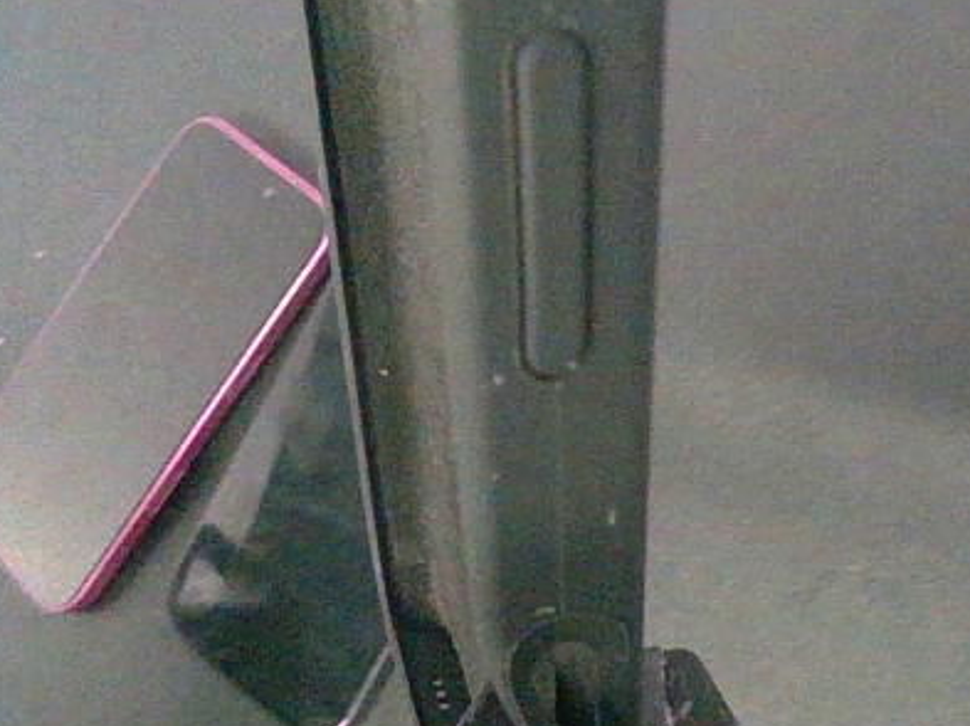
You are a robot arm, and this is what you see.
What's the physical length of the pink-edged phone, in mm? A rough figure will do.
148 millimeters
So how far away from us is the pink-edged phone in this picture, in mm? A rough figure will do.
294 millimeters
